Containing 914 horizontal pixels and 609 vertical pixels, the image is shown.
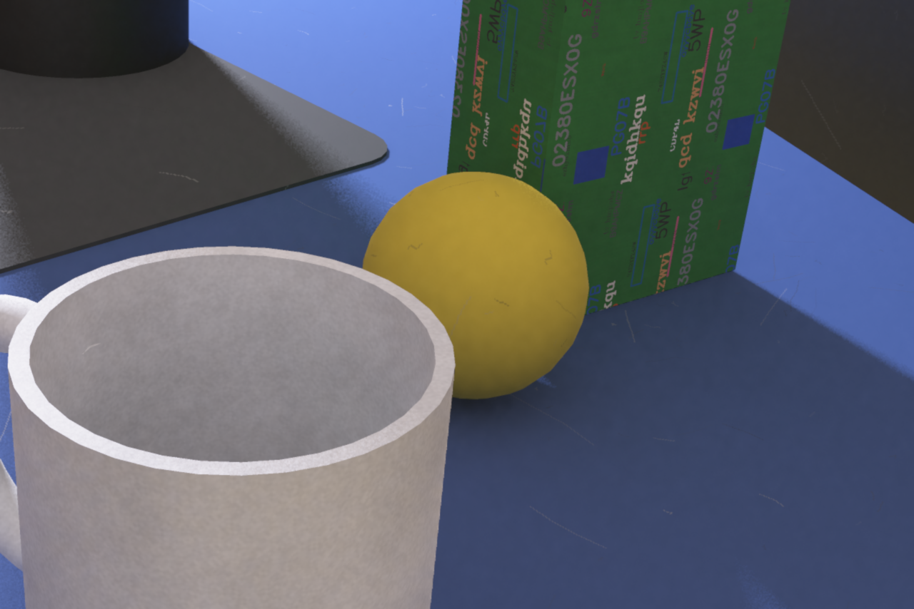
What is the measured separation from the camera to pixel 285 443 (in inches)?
10.40

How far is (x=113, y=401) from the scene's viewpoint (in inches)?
9.73

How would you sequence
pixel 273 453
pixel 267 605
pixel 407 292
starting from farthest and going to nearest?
pixel 273 453, pixel 407 292, pixel 267 605

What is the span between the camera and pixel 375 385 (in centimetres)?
24.8

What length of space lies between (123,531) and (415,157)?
0.314 m

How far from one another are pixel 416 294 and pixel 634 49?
0.304 ft

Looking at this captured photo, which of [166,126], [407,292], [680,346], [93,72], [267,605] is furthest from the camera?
[93,72]

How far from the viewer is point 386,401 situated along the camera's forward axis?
0.811 feet

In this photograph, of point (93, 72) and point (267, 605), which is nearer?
point (267, 605)

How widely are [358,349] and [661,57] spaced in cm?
16.6

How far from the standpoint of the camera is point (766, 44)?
402 mm

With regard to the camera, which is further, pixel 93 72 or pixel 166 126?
pixel 93 72

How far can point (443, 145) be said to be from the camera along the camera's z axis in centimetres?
50.9

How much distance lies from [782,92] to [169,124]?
0.930 ft

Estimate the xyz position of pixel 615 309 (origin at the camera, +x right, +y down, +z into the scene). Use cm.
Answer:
(4.6, 0.2, 41.3)

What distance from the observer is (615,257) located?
1.326 ft

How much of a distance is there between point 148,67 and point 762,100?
246mm

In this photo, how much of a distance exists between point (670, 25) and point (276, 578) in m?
0.223

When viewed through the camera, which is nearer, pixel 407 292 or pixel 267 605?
pixel 267 605

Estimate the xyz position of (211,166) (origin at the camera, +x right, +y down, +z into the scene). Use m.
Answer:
(-0.081, -0.046, 0.472)

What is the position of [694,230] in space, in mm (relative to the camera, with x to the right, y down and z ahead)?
(70, -22, 420)

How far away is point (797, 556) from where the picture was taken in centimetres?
32.0

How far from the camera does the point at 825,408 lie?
376mm
